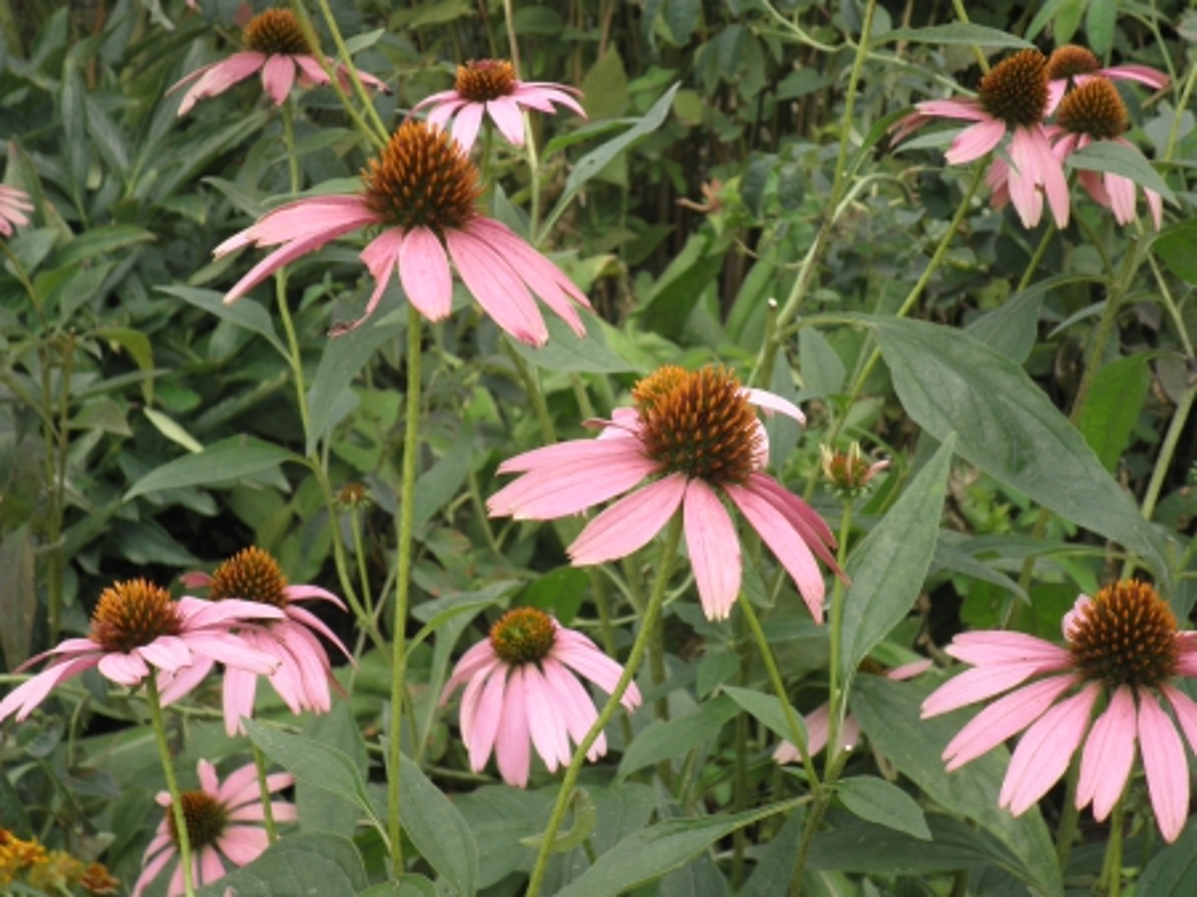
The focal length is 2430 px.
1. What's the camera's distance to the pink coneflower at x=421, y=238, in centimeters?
67.5 cm
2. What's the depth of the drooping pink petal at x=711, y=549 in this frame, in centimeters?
63.3 cm
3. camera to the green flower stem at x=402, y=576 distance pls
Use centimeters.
66.9 cm
